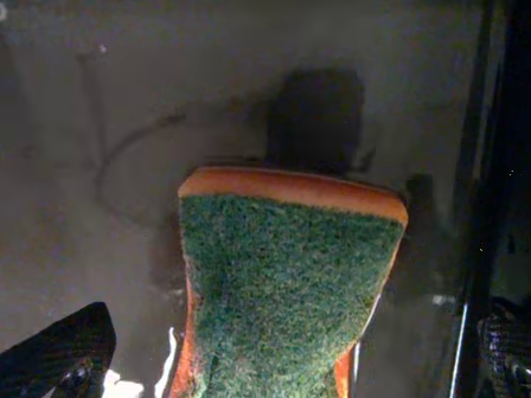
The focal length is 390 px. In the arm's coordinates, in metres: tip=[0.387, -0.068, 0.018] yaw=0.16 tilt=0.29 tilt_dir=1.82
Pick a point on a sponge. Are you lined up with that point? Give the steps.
Sponge: pixel (290, 233)
Spot straight below the gripper: (297, 321)
Error right in the picture ≈ -0.001 m
Error up in the picture ≈ 0.023 m
Picture right, in the arm's axes = (cos(yaw), sin(yaw)) = (cos(0.16), sin(0.16)) = (0.987, 0.159)
Picture up, in the arm's axes = (-sin(yaw), cos(yaw)) = (-0.159, 0.987)
Move = error right × picture right + error up × picture up = -0.001 × (0.987, 0.159) + 0.023 × (-0.159, 0.987) = (-0.005, 0.023) m
Target = tip + move = (0.387, -0.068) + (-0.005, 0.023) = (0.382, -0.045) m
Length of the move = √((-0.005)² + 0.023²) = 0.024 m
Lined up (within 0.02 m)? 0.024 ≥ 0.02, so no
